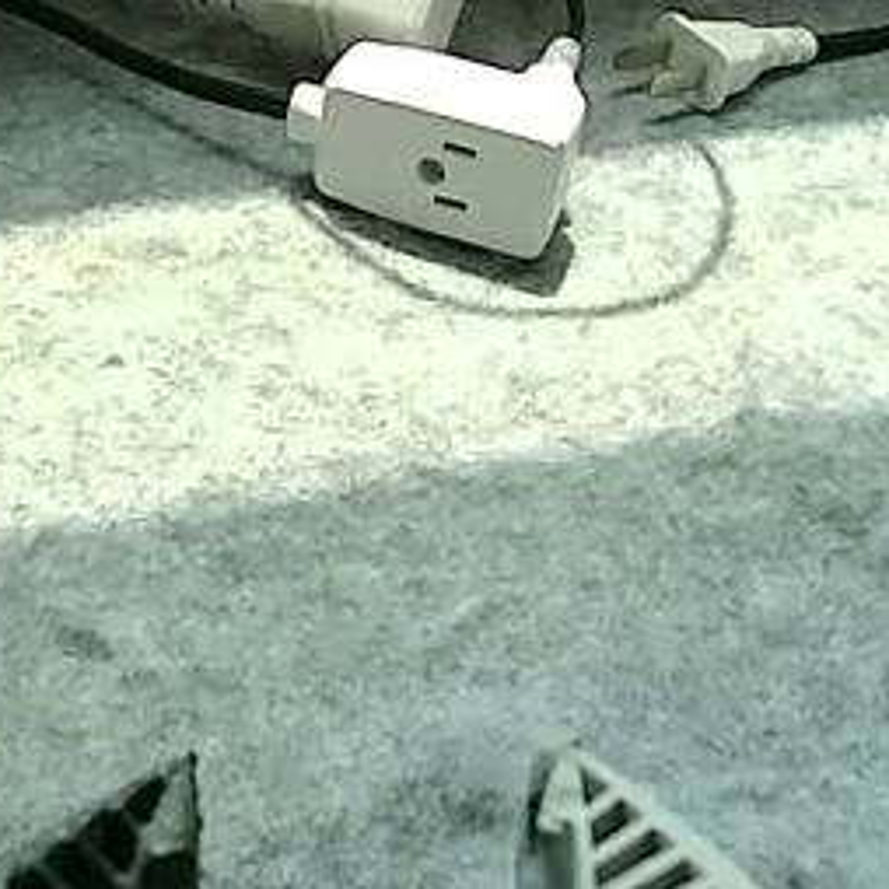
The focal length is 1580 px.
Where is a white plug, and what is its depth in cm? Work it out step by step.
Position in the image: (439, 141)
Edge pixels: (317, 152), (576, 148)
Size in the image = √((576 − 317)² + (152 − 148)²) = 259 px
True size ≈ 5.1 cm
Depth = focal length × true size ÷ size in the image = 1580 × 5.1 ÷ 259 = 31.1 cm
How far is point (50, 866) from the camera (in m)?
0.12
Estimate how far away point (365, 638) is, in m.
0.25
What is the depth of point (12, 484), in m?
0.27
